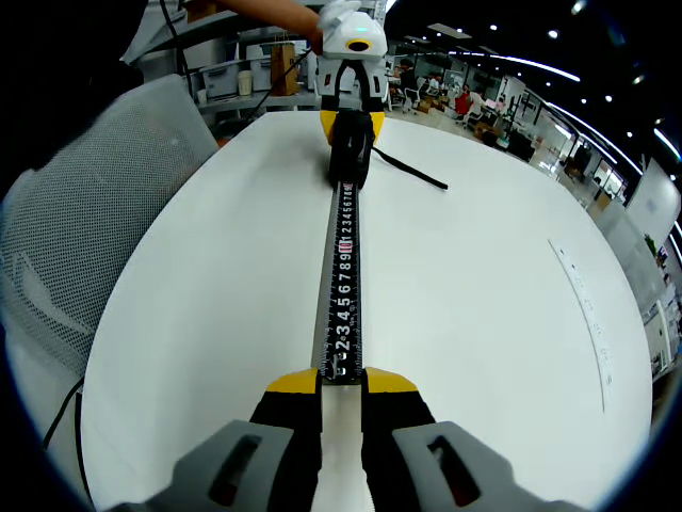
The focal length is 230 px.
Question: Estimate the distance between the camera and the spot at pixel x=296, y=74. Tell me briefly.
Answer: That's 0.802 m.

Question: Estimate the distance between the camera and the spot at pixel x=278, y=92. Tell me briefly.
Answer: That's 0.804 m.

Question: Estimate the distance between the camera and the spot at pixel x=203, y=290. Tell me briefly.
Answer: That's 0.157 m.

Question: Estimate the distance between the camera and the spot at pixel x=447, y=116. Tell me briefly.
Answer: That's 4.015 m.

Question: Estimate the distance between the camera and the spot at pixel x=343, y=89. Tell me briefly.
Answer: That's 0.942 m.

